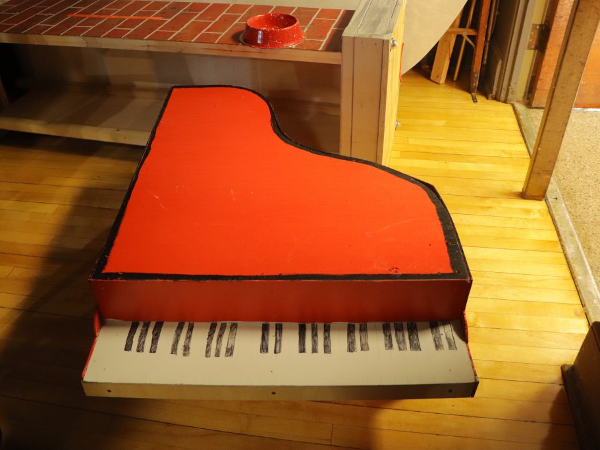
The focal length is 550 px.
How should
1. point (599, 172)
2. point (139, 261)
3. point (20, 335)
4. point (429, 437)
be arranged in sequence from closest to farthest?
point (139, 261)
point (429, 437)
point (20, 335)
point (599, 172)

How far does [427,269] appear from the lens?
1231mm

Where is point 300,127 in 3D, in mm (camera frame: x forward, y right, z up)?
(2747, 0, 485)

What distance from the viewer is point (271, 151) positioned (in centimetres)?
160

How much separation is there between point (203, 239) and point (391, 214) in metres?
0.47

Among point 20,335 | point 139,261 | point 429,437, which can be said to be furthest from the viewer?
point 20,335

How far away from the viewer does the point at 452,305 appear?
1.27 m

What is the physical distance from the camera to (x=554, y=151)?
2.36m

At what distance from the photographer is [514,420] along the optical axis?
163 cm

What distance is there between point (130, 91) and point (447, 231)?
7.64 feet

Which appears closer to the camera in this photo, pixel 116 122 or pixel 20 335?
pixel 20 335

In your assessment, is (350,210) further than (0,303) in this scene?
No

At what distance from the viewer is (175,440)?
1585 mm

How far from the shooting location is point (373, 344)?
126 centimetres

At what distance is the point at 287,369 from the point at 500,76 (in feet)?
8.85

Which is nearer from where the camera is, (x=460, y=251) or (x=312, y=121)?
(x=460, y=251)

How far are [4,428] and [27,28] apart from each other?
1.79m

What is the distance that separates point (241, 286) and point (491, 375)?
38.4 inches

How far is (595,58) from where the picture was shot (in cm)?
307

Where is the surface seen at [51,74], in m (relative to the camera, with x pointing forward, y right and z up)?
(3.25, -1.48, 0.89)

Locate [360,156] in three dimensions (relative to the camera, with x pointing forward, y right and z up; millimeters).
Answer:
(2276, 249, 281)

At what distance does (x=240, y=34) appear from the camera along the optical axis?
2.35 metres

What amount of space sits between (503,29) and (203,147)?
235 centimetres
